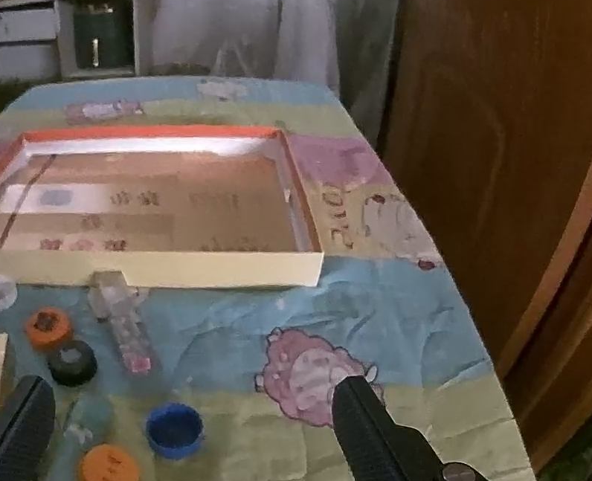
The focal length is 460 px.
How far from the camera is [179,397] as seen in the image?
24.6 centimetres

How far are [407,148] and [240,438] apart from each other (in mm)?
1061

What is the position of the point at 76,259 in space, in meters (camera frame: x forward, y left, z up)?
(0.293, 0.152, -0.013)

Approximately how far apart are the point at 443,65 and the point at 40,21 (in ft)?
4.91

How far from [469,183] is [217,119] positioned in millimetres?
496

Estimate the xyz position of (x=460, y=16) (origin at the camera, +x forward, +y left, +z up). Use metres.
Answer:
(0.821, -0.358, 0.450)

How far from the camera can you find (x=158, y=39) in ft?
6.54

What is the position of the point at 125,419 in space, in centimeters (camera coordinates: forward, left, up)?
(22.7, 9.1, -10.0)

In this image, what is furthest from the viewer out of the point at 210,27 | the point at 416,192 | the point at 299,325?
the point at 210,27

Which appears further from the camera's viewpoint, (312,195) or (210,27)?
(210,27)

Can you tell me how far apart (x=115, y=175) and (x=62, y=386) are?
25.3 centimetres

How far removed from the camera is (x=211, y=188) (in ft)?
1.41

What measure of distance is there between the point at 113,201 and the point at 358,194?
0.796ft

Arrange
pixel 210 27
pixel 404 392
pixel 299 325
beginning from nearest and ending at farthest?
pixel 404 392 < pixel 299 325 < pixel 210 27

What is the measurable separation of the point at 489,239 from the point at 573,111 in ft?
0.94

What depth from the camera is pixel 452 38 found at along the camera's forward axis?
872 mm

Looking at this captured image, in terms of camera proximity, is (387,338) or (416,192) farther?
(416,192)

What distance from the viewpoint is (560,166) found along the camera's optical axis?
551 millimetres

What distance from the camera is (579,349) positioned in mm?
536

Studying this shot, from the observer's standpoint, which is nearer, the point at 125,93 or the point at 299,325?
the point at 299,325

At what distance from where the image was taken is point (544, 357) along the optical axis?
61.1 cm

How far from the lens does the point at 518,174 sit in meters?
0.66

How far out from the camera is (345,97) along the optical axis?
1790 millimetres
